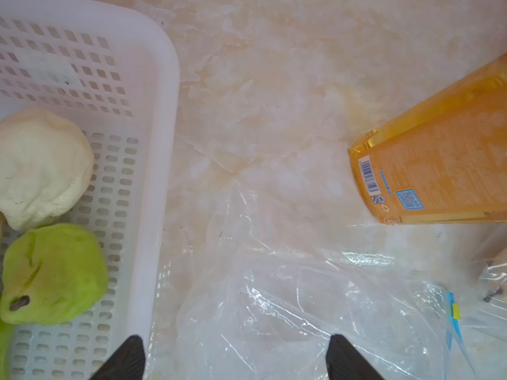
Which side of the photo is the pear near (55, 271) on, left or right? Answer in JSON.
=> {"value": "left"}
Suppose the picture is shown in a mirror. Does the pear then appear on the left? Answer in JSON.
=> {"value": "no"}
